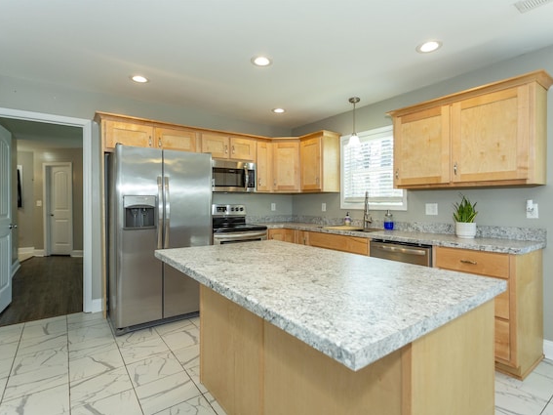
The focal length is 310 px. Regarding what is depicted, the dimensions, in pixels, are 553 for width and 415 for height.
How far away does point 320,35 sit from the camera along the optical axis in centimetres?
222

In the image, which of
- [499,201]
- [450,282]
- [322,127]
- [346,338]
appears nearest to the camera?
[346,338]

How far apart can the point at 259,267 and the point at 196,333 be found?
181cm

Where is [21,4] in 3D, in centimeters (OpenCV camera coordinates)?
(-156, -125, 195)

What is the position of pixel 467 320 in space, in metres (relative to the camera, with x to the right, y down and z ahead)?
(0.67, 0.39, 1.04)

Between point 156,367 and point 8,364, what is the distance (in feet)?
3.66

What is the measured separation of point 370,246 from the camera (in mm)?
2960

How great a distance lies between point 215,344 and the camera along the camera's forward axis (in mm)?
1803

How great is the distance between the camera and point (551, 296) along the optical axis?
2.27 m

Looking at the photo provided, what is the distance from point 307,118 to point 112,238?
295cm

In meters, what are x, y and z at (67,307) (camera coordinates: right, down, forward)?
(-2.41, 1.15, 3.65)

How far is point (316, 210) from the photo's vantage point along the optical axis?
15.0 feet

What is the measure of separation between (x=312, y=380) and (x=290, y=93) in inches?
117

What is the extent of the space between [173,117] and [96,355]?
2.72 m

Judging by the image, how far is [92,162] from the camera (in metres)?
3.44

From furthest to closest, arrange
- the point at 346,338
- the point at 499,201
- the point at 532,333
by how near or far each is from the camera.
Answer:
the point at 499,201, the point at 532,333, the point at 346,338

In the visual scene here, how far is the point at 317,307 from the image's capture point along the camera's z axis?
2.88ft

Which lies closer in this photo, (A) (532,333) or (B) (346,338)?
(B) (346,338)

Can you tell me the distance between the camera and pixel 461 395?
1.01 metres

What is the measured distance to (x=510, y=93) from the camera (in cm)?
221

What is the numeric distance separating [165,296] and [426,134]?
2.96 m

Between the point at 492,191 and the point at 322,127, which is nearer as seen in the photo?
the point at 492,191

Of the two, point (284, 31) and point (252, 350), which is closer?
point (252, 350)
